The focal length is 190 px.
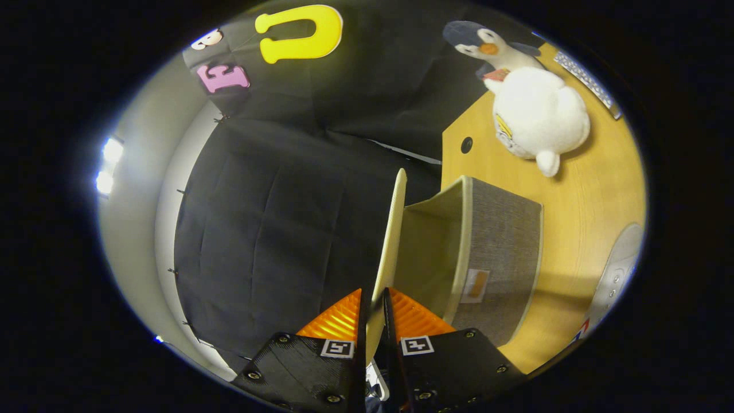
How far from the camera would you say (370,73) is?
45.2 centimetres

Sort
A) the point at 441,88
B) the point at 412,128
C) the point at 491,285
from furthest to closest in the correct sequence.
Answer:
the point at 412,128
the point at 441,88
the point at 491,285

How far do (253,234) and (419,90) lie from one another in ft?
3.533

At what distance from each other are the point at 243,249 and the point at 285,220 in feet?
1.066

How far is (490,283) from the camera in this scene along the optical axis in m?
0.153

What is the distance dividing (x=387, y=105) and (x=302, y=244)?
822mm

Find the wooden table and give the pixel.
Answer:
(578, 194)

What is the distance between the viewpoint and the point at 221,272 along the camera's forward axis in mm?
797

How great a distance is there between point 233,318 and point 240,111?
1473 millimetres

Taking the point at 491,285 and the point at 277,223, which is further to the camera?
the point at 277,223

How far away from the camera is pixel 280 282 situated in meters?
0.827

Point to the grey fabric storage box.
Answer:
(505, 241)

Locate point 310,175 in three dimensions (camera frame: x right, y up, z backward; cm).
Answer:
(-33.0, 23.4, -94.8)

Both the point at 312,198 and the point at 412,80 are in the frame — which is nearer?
the point at 412,80

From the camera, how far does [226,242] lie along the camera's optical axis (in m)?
0.842

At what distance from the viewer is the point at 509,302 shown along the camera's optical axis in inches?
6.17

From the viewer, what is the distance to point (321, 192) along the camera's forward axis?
0.941 metres

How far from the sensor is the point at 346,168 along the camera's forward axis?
3.152ft

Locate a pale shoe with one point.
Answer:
[616,275]

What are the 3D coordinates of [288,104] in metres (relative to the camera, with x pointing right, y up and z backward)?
(-0.416, 0.623, -0.709)
